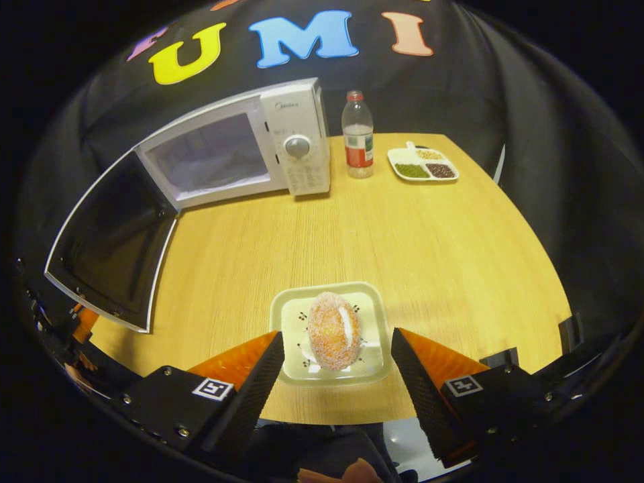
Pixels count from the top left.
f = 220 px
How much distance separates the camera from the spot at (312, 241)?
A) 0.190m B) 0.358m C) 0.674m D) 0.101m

B) 0.358m

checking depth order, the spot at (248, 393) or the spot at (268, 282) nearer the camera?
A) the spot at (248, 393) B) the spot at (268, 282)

A) the spot at (248, 393)

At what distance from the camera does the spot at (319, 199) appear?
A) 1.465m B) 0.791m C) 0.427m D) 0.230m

C) 0.427m

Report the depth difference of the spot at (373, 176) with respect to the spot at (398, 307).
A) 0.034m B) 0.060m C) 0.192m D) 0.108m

C) 0.192m

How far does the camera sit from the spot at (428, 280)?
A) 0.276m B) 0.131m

A) 0.276m

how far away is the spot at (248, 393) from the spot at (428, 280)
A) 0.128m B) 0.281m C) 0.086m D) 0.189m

B) 0.281m

